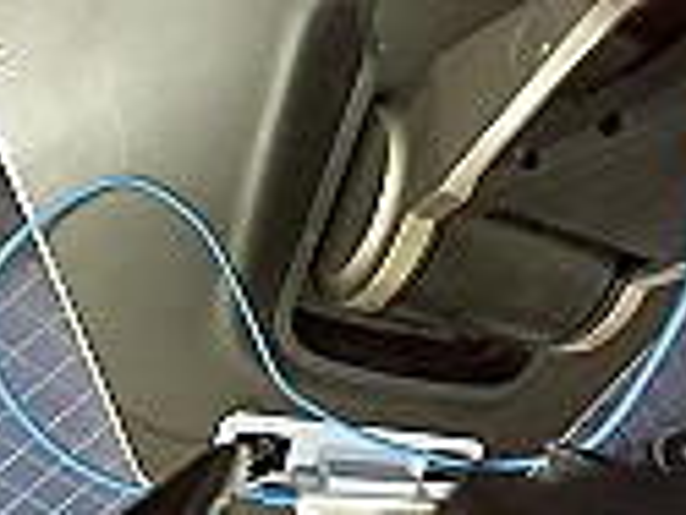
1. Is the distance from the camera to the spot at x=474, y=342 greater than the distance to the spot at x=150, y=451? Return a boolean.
True
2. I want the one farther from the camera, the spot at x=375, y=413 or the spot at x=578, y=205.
The spot at x=375, y=413
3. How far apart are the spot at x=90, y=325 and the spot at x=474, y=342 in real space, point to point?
29.2 cm
